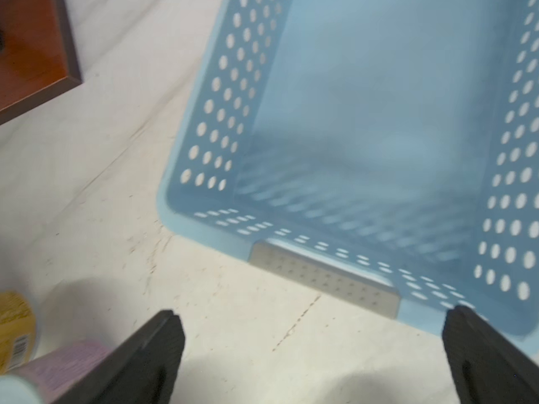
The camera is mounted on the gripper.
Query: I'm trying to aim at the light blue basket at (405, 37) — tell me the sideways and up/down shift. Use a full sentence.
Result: Lining up the fingers on the light blue basket at (405, 37) means moving them 8.2 cm to the right and 6.8 cm up.
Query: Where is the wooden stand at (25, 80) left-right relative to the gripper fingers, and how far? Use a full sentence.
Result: To line the gripper up with the wooden stand at (25, 80), it needs to move 28.7 cm to the left.
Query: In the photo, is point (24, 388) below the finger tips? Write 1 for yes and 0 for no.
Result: 1.
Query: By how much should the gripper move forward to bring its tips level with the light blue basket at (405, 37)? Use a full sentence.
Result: Measured along the approach axis, the fingertips are short of the light blue basket at (405, 37) by 20.7 cm.
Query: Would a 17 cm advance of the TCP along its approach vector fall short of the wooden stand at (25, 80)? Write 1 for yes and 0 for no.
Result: 1
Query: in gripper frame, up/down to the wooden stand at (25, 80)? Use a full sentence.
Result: In the gripper frame, the vertical correction needed to align with the wooden stand at (25, 80) is 3.0 cm up.
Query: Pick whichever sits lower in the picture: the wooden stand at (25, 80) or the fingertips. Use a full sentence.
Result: The fingertips are lower in the picture.
